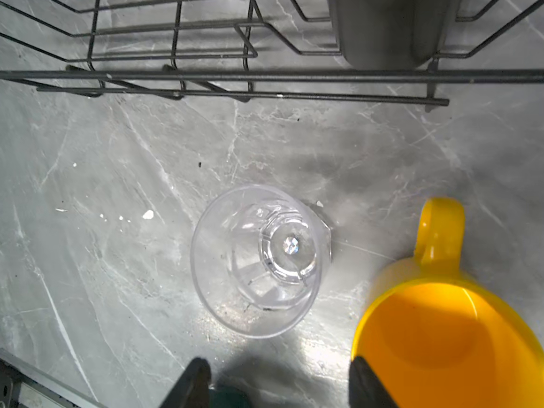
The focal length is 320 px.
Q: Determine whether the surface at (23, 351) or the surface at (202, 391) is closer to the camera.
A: The surface at (202, 391)
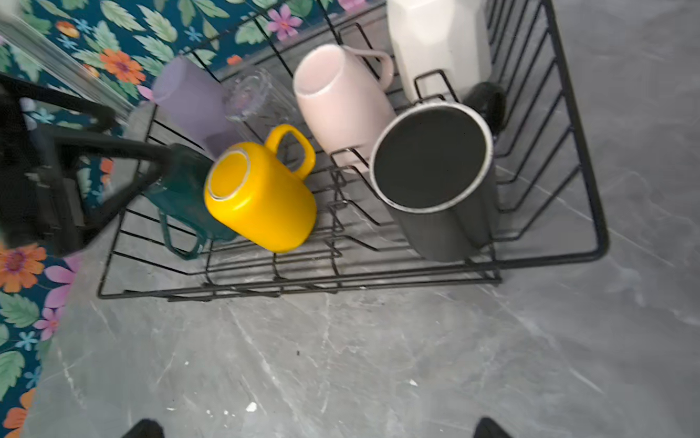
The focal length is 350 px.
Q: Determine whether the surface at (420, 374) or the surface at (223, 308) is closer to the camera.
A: The surface at (420, 374)
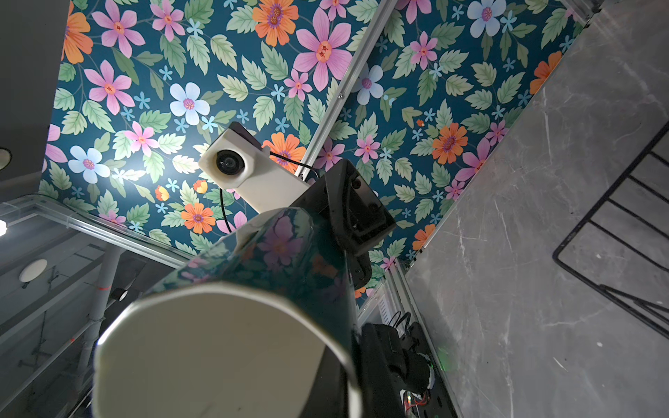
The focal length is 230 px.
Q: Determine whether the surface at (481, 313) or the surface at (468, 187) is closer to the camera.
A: The surface at (481, 313)
